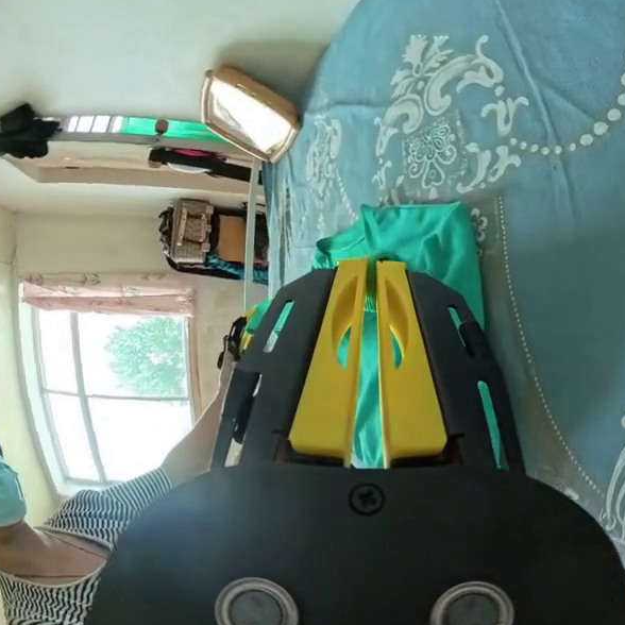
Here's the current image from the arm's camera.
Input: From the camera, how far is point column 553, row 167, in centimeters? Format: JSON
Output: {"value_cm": 19.6}
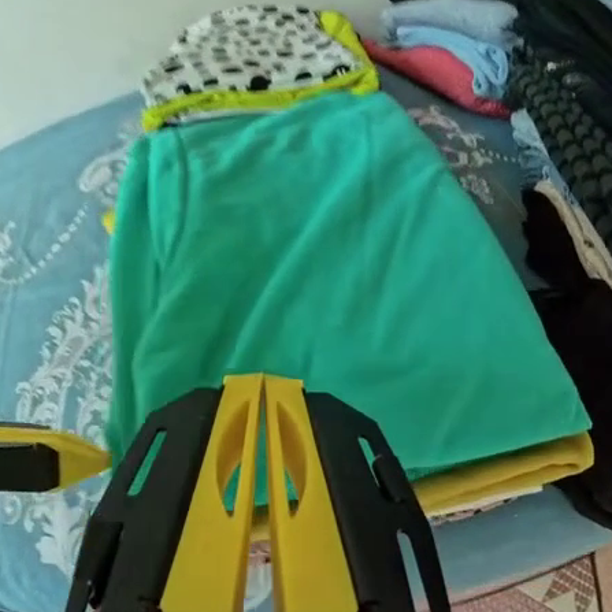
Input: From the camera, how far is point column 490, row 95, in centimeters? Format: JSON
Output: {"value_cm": 64.9}
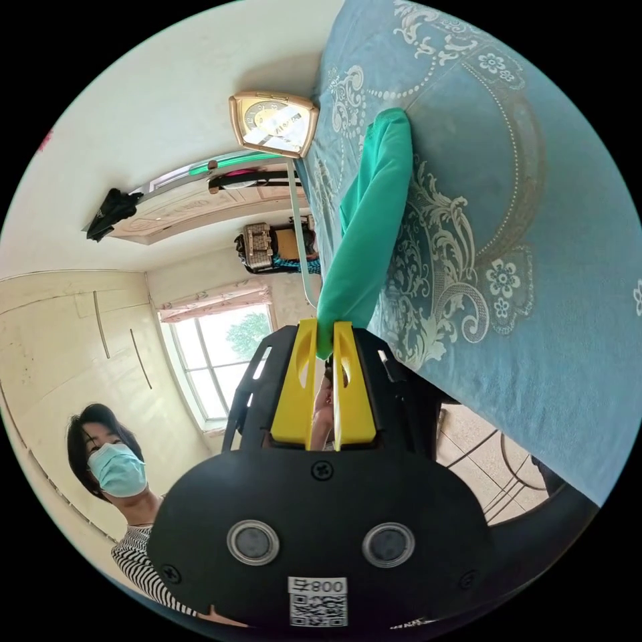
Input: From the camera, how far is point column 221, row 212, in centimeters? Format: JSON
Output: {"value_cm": 200.1}
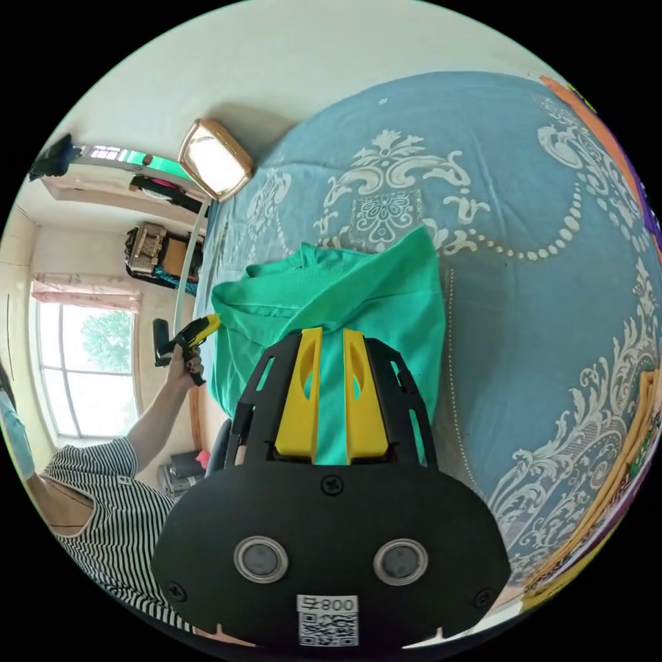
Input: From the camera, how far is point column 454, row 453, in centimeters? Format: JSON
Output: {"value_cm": 19.4}
